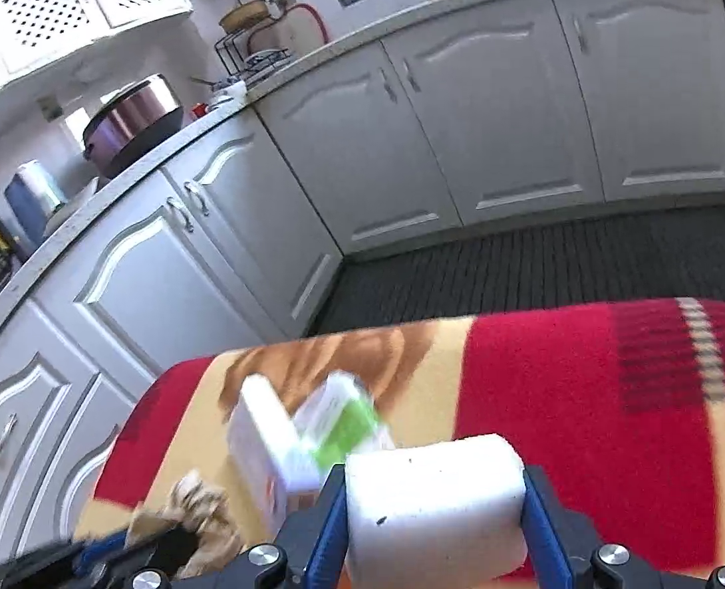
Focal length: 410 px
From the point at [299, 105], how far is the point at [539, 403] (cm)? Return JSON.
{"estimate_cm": 118.1}
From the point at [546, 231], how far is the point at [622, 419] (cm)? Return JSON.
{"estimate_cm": 110.7}
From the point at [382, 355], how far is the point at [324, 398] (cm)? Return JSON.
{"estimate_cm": 5.4}
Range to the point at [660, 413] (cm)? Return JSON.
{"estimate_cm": 13.6}
